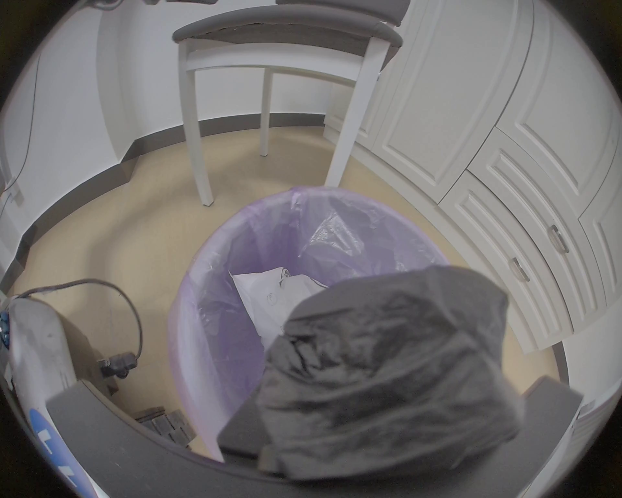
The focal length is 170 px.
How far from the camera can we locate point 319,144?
849 mm

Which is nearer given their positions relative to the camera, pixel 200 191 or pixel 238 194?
pixel 200 191

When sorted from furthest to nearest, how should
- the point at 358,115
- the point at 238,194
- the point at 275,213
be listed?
the point at 238,194, the point at 358,115, the point at 275,213

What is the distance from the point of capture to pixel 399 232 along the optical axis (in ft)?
0.548

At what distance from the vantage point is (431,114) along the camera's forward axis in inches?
16.67

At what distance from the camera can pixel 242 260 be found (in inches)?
4.98

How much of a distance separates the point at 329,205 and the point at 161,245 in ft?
1.414

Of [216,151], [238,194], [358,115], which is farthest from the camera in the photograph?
[216,151]

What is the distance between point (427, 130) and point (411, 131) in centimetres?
7.2

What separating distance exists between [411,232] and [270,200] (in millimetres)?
147

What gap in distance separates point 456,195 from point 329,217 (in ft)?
2.053

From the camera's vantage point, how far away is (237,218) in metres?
0.123

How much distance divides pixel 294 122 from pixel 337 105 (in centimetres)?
35.1

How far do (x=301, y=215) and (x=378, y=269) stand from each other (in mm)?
106

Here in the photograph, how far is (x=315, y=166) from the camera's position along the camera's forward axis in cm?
68.1

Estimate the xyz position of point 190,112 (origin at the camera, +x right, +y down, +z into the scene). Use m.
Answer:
(-0.247, -0.280, 0.236)

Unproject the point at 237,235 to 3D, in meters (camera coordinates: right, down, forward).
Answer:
(-0.055, -0.010, 0.119)

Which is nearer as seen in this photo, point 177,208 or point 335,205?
point 335,205

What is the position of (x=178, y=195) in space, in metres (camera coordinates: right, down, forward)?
(-0.430, -0.175, 0.443)

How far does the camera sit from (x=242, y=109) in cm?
73.7

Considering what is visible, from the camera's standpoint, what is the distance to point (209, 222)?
408 millimetres

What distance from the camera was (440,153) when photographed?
471mm
